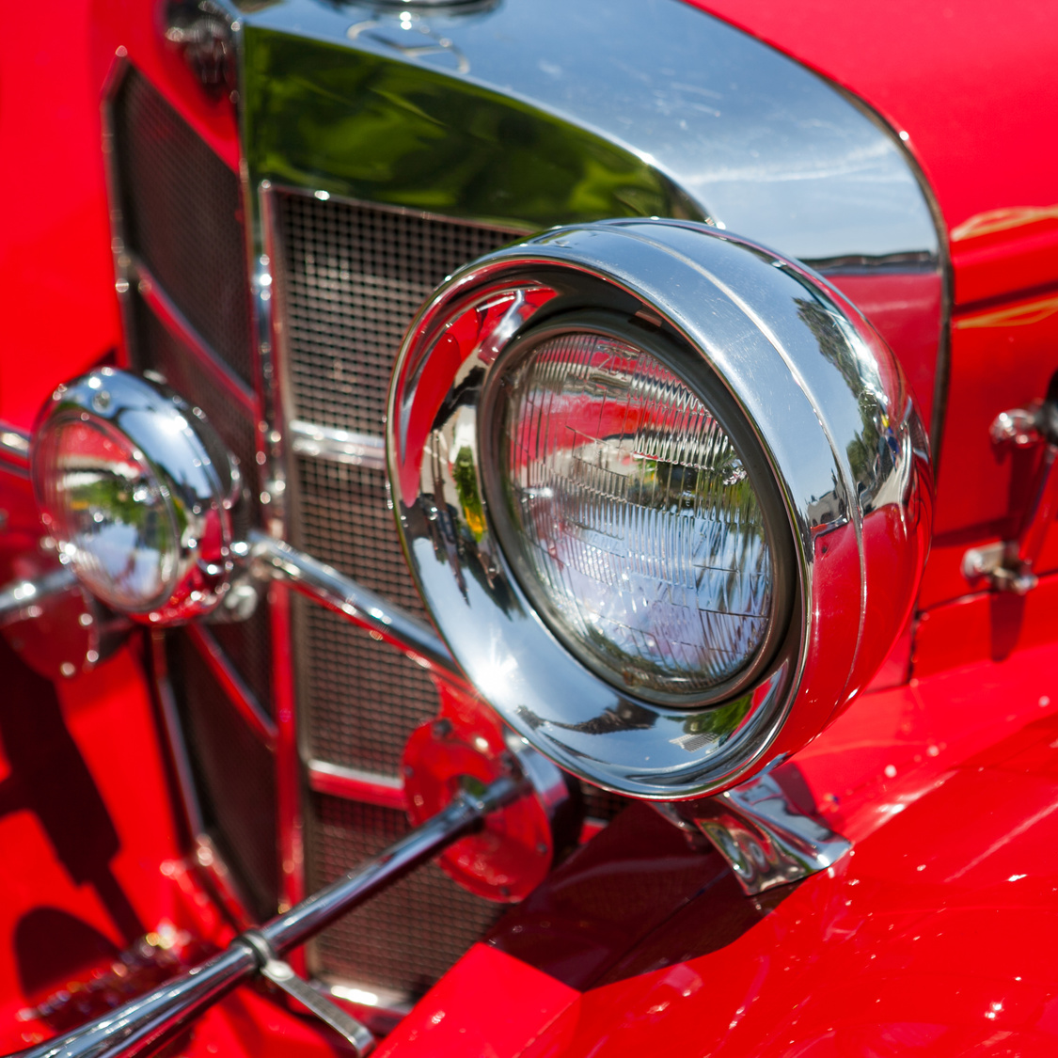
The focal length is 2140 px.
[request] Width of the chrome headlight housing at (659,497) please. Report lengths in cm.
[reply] 25.0 centimeters
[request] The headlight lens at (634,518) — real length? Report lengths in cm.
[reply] 17.8 centimeters
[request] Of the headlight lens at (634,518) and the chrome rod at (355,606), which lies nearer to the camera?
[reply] The headlight lens
